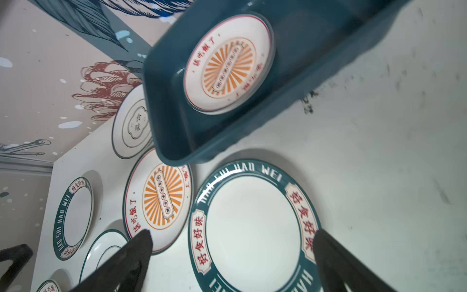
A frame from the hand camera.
Question: Looking down from my wrist, is the dark teal-blue rectangular plastic bin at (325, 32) off to my left?
Answer: No.

Question: Which way in the onboard image, up or down, gets the tool pointing at the dark teal-blue rectangular plastic bin? Answer in a sentence.
Answer: Nudge it up.

Question: Lateral shift needed to align the end effector with the lettered plate at (253, 222)? Tell me briefly.
Answer: Maybe 0.03 m right.

Question: Ignoring left-right and up-down, how far ahead of the fingers along the approach axis is the dark teal-blue rectangular plastic bin? Answer in a sentence.
Answer: That'd be 0.21 m.

Question: Along the tool's pointing axis, how far past the tip is the lettered plate at (253, 222)? Tell me briefly.
Answer: The lettered plate at (253, 222): 0.09 m.

